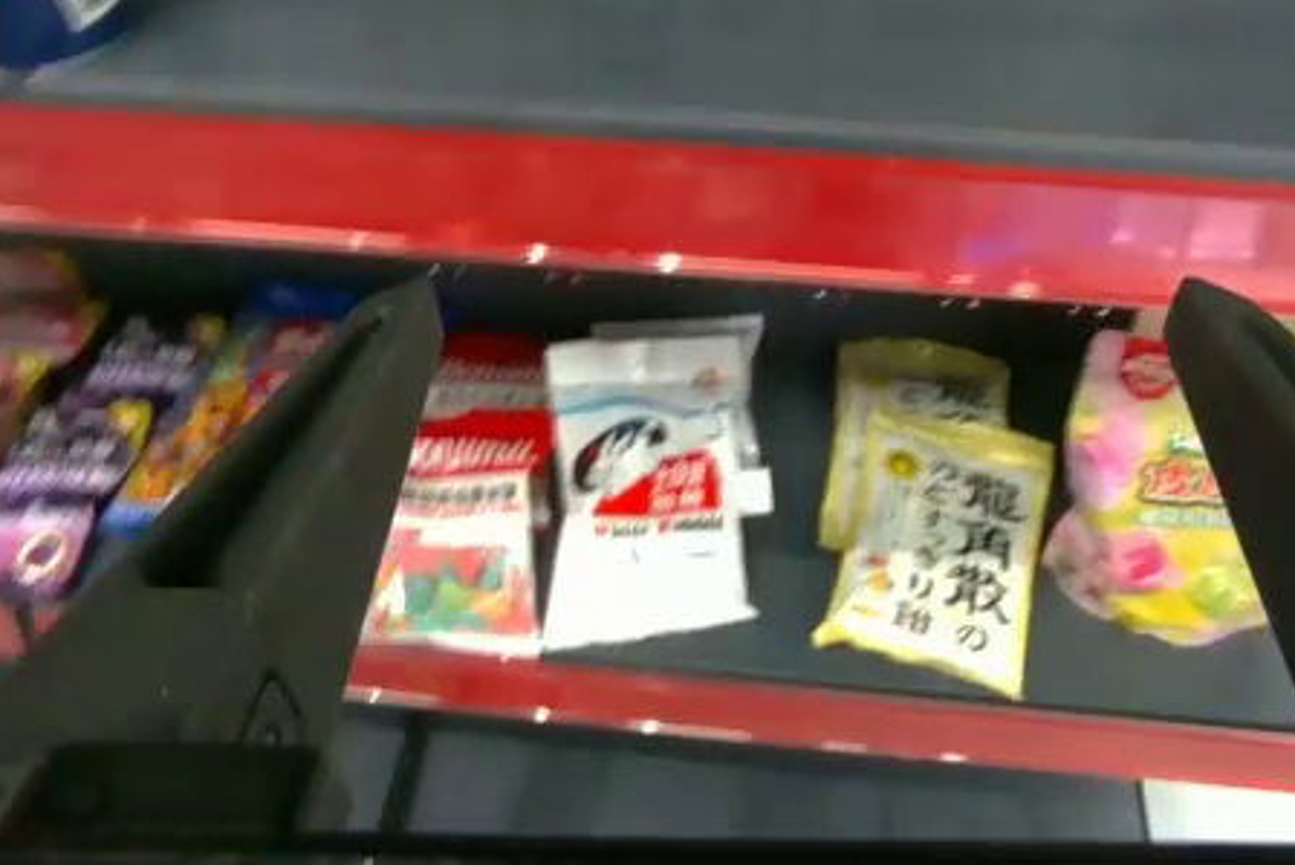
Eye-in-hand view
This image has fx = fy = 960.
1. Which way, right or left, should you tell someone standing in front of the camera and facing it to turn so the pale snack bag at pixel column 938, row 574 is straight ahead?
left
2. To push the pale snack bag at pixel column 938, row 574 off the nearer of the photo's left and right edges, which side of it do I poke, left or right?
left
